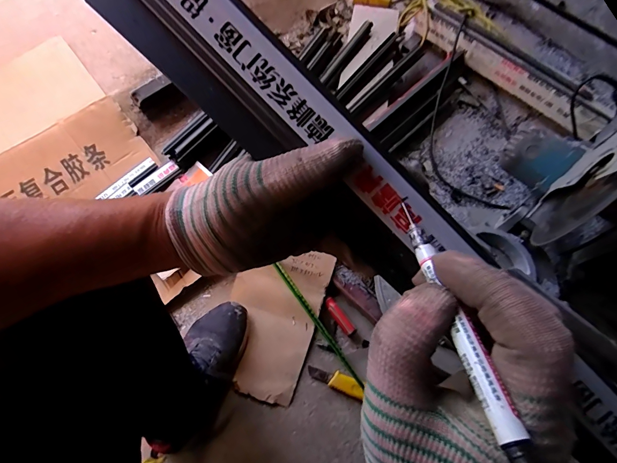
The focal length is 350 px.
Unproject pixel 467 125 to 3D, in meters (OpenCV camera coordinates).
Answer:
(0.399, -0.267, 0.895)

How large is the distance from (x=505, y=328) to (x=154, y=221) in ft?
0.676

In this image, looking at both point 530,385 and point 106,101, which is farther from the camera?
point 106,101

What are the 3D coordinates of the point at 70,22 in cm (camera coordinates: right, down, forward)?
(-65.7, -57.6, 95.3)

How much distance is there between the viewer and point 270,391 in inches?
26.66

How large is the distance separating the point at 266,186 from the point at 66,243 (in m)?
0.139

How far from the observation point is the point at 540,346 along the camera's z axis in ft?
0.421

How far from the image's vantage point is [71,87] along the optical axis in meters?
0.867

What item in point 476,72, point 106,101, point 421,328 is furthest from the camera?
point 476,72

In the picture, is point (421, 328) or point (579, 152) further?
point (579, 152)

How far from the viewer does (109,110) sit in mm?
827

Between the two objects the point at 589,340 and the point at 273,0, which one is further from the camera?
the point at 273,0

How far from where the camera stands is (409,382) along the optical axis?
0.503 feet

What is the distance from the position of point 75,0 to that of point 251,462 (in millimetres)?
1255

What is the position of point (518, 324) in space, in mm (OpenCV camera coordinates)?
(78, 34, 133)

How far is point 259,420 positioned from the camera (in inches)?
26.19

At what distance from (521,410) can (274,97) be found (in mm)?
192

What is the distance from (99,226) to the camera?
226 mm

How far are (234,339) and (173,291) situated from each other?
0.171 m

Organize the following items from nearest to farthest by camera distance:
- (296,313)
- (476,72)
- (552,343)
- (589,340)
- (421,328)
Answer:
(552,343) < (421,328) < (589,340) < (296,313) < (476,72)

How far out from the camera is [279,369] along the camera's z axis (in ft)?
2.261

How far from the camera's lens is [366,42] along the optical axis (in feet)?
3.113

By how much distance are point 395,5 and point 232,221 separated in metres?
1.073
